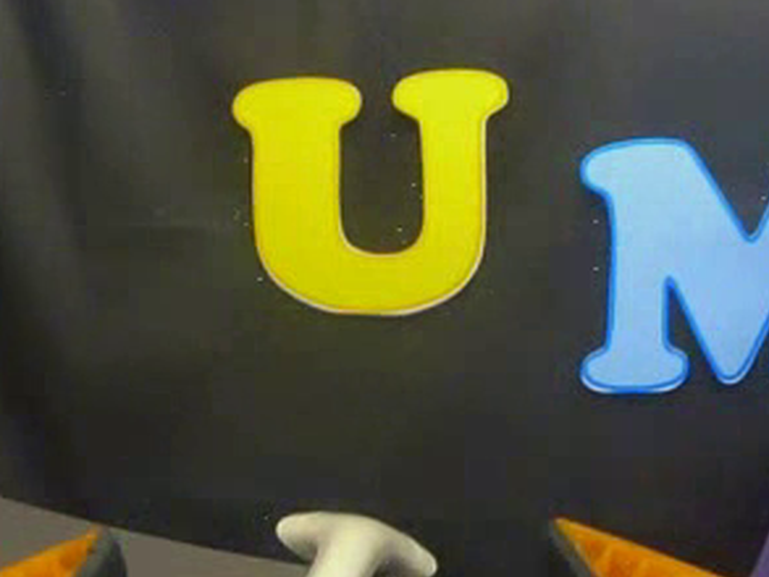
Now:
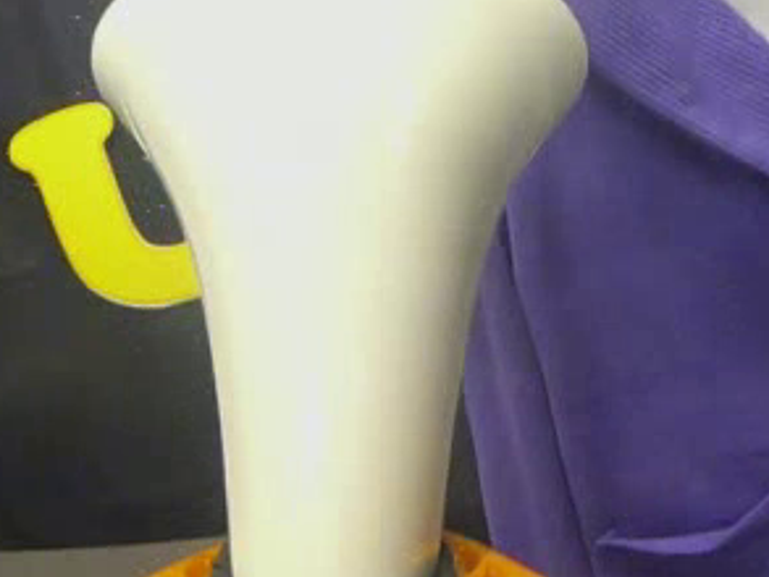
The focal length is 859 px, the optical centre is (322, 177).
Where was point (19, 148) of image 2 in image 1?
[247, 103]
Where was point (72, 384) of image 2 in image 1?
[201, 361]
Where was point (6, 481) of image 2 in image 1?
[81, 438]
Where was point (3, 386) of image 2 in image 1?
[125, 341]
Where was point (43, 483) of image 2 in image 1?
[120, 452]
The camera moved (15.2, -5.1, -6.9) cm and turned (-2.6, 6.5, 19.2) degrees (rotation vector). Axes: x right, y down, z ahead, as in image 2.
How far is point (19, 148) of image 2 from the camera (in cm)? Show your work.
Match in image 1: (247, 103)
Lens distortion: too large to triangulate
Estimated depth ≈ 102.2 cm
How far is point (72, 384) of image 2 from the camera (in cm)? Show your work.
Match in image 1: (201, 361)
Lens distortion: too large to triangulate
Estimated depth ≈ 103.1 cm
